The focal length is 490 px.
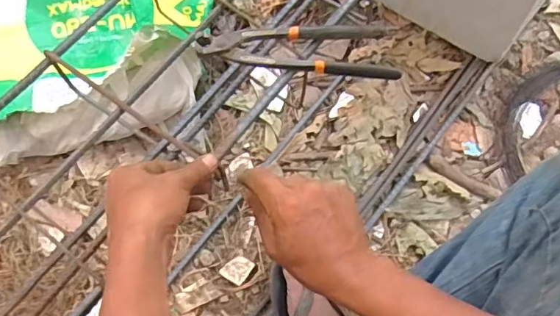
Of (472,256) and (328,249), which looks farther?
(472,256)

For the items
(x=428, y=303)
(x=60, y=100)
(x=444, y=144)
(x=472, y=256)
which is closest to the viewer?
(x=428, y=303)

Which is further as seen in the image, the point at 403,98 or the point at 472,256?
the point at 403,98

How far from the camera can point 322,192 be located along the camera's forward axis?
1.391ft

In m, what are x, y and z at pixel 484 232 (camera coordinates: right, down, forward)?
(0.196, 0.071, 0.473)

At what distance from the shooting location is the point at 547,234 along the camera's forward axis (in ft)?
1.340

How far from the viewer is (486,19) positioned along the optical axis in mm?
773

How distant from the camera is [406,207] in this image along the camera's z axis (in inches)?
29.90

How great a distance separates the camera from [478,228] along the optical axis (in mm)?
485

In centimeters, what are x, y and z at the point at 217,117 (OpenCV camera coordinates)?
(-10.2, -6.6, 81.1)

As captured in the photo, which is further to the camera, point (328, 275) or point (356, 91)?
point (356, 91)

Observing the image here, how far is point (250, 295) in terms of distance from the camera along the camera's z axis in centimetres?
71.9

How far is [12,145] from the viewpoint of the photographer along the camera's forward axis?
74.0 centimetres

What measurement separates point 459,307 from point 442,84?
532mm

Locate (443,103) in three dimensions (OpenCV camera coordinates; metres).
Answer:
(0.272, -0.091, 0.823)

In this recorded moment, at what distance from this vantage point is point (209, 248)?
742 mm

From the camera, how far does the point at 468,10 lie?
0.782 meters

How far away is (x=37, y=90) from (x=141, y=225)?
464 mm

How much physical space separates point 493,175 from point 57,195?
0.685 m

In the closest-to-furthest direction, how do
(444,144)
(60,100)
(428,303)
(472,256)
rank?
1. (428,303)
2. (472,256)
3. (60,100)
4. (444,144)

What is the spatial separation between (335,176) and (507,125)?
0.982ft

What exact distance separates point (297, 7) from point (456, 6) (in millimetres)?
294

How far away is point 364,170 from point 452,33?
28.6 cm
